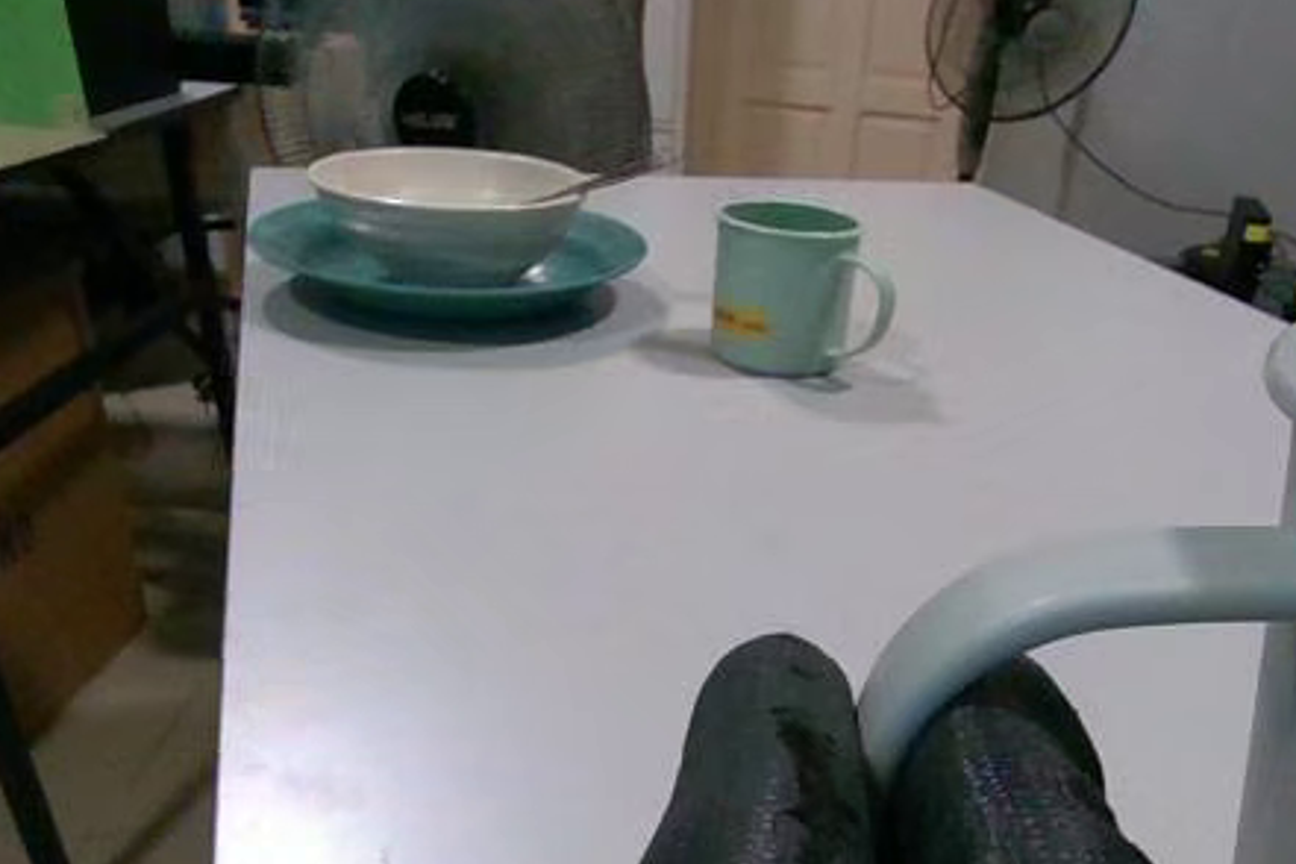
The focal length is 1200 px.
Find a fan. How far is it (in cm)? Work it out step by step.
Pixel: (374, 66)
Endpoints: (263, 31), (639, 42)
Size in the image = √((639 − 263)² + (42 − 31)²) = 376 px
Actual size ≈ 38.3 cm
Depth = focal length × actual size / size in the image = 1200 × 38.3 / 376 = 122.2 cm
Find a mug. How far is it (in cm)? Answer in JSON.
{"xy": [786, 257], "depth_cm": 55.8}
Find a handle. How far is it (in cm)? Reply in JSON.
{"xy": [1032, 598], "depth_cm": 8.5}
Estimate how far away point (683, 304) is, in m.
0.68
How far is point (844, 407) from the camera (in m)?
0.56
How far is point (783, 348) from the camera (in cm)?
58.0
